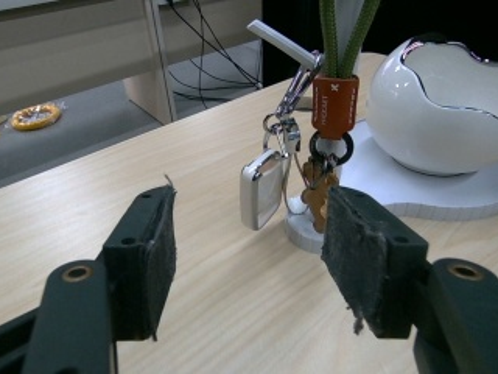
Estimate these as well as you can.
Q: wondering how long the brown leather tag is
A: Roughly 1.5 inches at its longest.
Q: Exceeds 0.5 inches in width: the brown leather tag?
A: Yes
